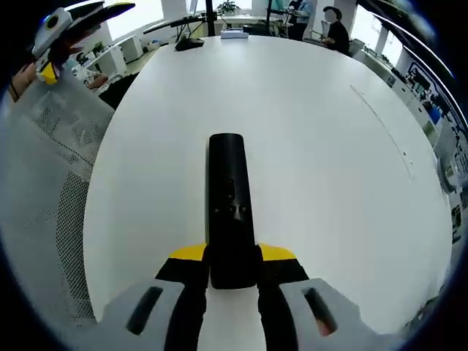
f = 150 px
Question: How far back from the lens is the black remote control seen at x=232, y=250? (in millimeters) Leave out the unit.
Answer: 109

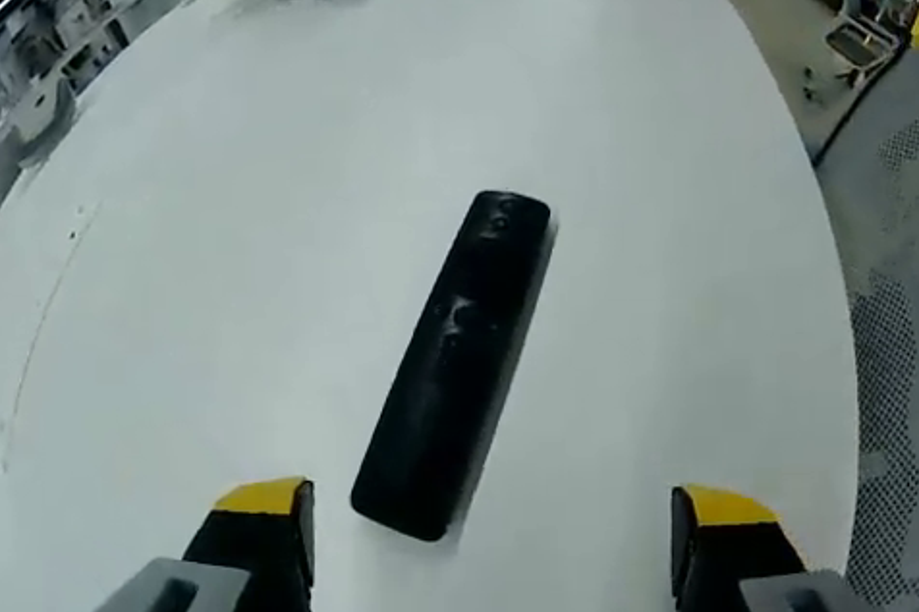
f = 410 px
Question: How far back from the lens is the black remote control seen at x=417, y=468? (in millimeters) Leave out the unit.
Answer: 133

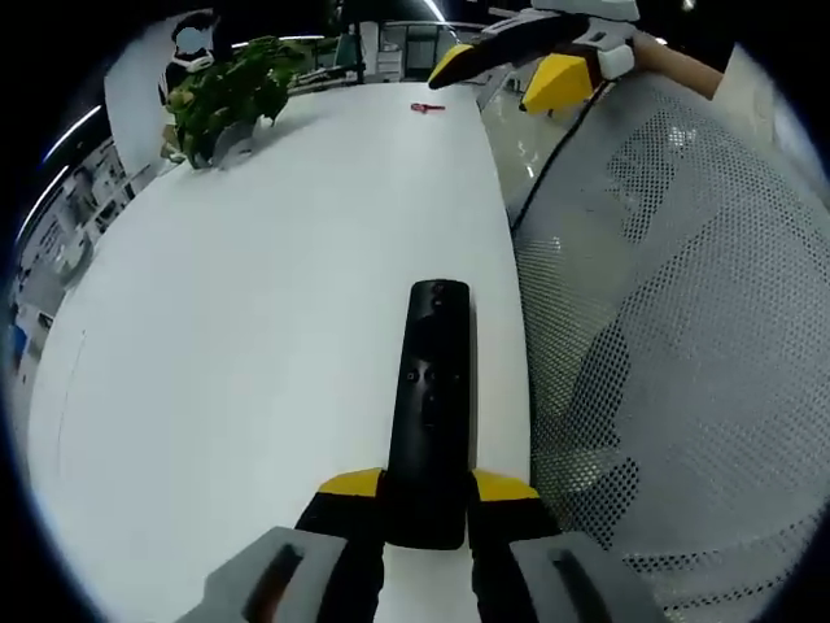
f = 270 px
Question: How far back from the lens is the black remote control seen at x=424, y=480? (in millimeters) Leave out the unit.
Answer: 106

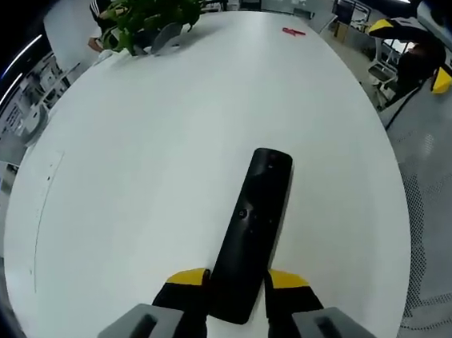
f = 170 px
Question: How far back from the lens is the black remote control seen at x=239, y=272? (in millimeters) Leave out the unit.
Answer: 106

